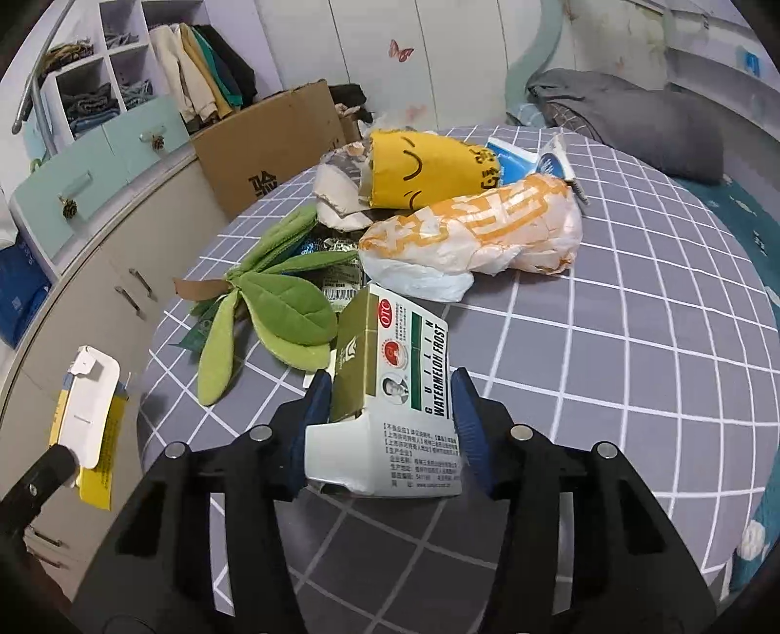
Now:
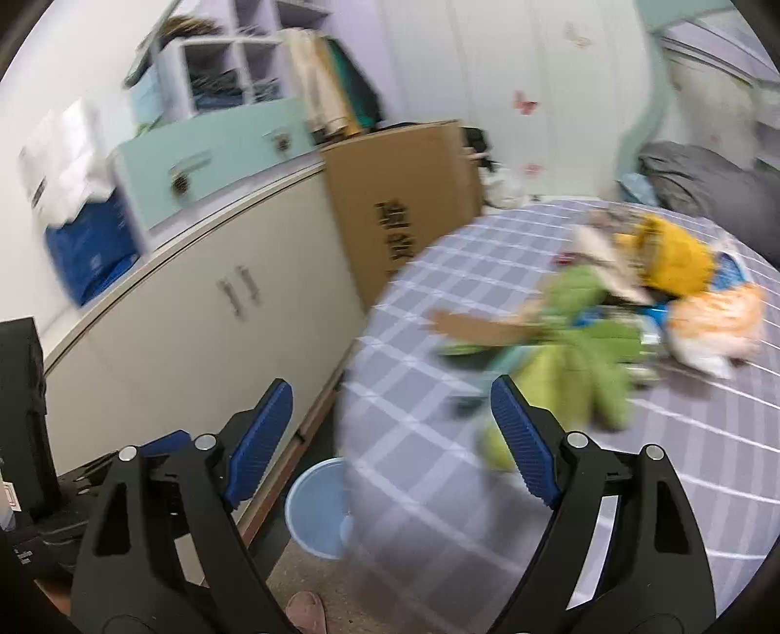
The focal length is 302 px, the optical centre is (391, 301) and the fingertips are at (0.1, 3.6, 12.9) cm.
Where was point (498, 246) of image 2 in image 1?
[287, 201]
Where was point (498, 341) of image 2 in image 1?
[201, 295]
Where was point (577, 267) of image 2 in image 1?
[304, 208]
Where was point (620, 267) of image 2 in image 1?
[341, 197]
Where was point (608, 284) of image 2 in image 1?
[322, 217]
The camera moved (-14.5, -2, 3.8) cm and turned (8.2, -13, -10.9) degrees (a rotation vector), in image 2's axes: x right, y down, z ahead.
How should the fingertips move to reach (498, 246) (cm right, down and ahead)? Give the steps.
Match in image 1: (287, 201)
Lens distortion: too large to triangulate
Estimated depth ≈ 32.3 cm
Right of the camera ≈ 12.2 cm
Down from the camera ≈ -6.2 cm
Offset = (right, down, depth) − fingertips = (12.2, -6.2, 32.3) − (0.1, 3.6, 12.9) = (12.1, -9.8, 19.4) cm
Would the fingertips close on that exact spot? no
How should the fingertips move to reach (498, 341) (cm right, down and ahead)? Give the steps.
Match in image 1: (201, 295)
Lens distortion: too large to triangulate
Estimated depth ≈ 16.3 cm
Right of the camera ≈ 6.1 cm
Down from the camera ≈ 2.3 cm
Offset = (right, down, depth) − fingertips = (6.1, 2.3, 16.3) − (0.1, 3.6, 12.9) = (6.0, -1.3, 3.4) cm
Would the fingertips close on that exact spot? no
